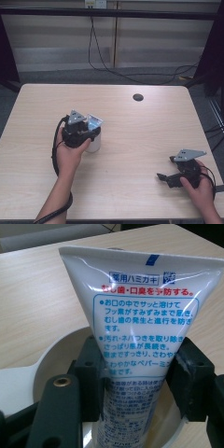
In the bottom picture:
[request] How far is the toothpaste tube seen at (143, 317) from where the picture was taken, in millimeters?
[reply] approx. 78 millimetres
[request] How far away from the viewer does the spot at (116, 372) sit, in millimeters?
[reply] approx. 82 millimetres
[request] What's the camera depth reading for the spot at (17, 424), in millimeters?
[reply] approx. 63 millimetres
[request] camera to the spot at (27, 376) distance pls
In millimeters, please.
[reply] approx. 94 millimetres
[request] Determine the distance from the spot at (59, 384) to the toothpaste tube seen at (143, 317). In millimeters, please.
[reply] approx. 39 millimetres
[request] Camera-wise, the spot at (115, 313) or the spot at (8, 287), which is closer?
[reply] the spot at (115, 313)
